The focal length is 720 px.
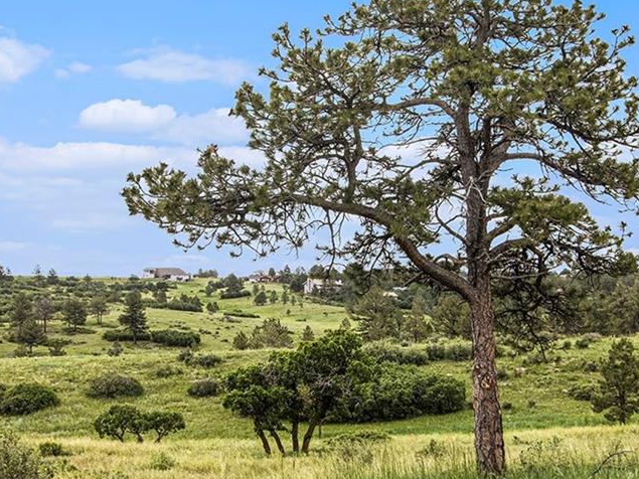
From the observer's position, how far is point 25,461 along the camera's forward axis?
11.2m

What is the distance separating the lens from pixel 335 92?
1200 cm

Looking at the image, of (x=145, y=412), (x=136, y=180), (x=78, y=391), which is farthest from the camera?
(x=78, y=391)

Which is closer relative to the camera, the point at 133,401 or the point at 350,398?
the point at 350,398

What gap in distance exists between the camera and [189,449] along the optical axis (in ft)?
115

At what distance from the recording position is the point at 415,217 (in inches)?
438

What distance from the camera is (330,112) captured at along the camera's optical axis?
11764mm

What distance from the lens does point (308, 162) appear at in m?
11.8

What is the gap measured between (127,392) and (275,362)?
2948 cm

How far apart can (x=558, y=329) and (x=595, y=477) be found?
3432mm

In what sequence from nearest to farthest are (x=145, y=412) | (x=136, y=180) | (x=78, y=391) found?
(x=136, y=180) < (x=145, y=412) < (x=78, y=391)

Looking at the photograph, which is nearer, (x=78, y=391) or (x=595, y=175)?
(x=595, y=175)

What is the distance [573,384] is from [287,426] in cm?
2345

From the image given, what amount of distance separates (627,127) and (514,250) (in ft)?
8.41

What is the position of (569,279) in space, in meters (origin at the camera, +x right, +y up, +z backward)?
(4.56, -0.77, -13.25)

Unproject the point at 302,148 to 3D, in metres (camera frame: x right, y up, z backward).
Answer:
(-0.28, 1.41, -11.78)

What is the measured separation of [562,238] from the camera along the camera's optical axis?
40.8ft

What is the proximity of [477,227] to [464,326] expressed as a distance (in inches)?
96.8

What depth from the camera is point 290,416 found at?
3875cm

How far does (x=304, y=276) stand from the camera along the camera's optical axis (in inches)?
545

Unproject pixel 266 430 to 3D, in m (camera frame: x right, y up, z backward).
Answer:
(-3.93, -14.06, -51.47)

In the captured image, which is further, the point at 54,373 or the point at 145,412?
the point at 54,373

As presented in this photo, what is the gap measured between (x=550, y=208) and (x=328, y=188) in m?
3.47
